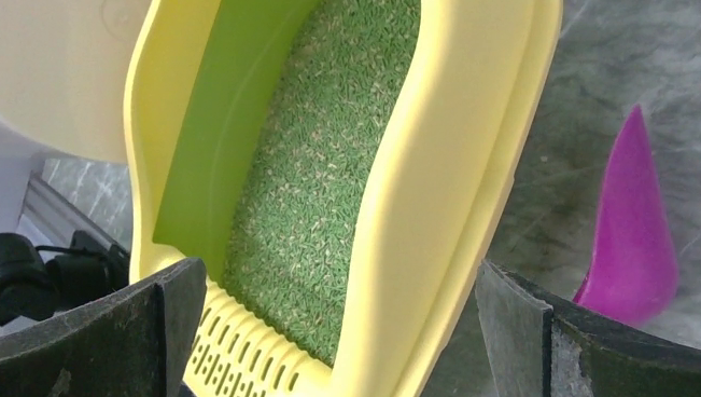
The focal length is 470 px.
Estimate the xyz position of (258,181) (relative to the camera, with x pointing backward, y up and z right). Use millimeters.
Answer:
(-434, 15, -84)

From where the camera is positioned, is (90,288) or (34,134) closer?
(34,134)

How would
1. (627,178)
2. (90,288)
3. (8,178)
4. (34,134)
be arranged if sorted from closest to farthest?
(627,178), (34,134), (90,288), (8,178)

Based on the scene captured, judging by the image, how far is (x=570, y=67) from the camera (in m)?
0.299

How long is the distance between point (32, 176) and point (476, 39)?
2.593 ft

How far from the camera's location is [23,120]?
0.326 metres

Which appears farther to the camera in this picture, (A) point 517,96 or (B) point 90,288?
(B) point 90,288

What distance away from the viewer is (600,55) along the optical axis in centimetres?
29.0

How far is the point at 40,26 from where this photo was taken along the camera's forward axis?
0.326 meters

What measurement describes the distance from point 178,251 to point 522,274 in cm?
27.5

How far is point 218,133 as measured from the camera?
0.419m

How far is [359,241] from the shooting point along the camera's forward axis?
8.24 inches

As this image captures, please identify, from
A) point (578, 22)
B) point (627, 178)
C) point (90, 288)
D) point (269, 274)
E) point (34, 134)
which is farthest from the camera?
point (90, 288)

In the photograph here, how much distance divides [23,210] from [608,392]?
89.7cm

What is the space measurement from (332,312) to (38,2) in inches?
11.92

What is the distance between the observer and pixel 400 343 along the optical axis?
24.1cm

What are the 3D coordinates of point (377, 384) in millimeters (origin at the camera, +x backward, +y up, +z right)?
(-243, -98, 14)

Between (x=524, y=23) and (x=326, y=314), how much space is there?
253 millimetres

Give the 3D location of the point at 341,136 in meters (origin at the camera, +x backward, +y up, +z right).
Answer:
(-0.383, 0.050, -0.007)

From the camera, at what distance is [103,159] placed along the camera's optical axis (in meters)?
0.378

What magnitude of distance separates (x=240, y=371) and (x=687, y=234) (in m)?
0.289

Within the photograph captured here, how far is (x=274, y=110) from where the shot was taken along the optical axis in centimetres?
43.2

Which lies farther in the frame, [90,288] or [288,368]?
[90,288]
